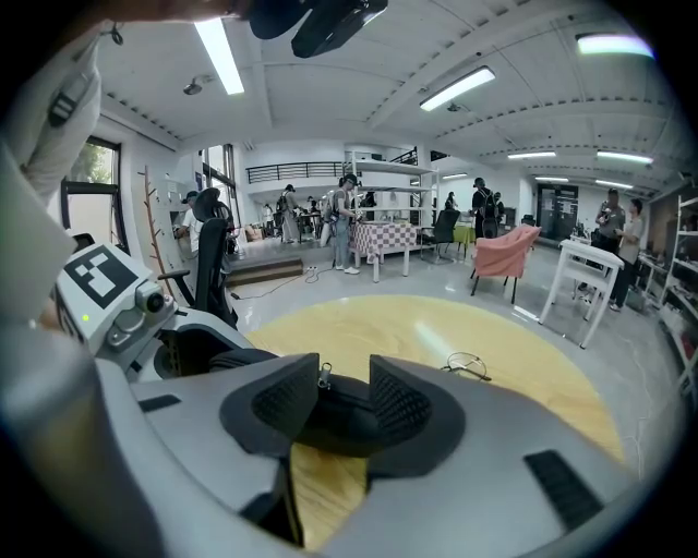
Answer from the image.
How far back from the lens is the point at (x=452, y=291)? ~1.84 m
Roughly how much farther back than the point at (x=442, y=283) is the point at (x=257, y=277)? ~0.47 m
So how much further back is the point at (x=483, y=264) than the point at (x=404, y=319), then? ~1.24 m
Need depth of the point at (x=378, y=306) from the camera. ~0.35 m
